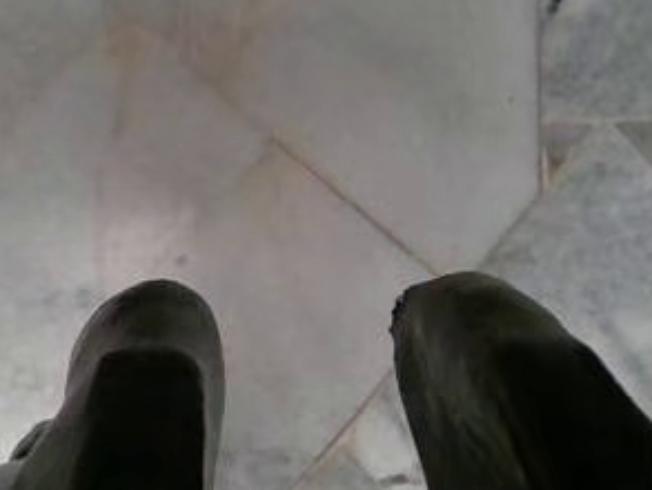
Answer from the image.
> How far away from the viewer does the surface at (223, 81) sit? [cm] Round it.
65
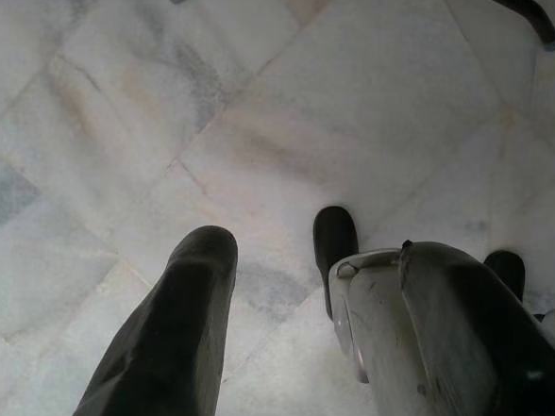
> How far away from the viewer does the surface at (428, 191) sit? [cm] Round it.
63
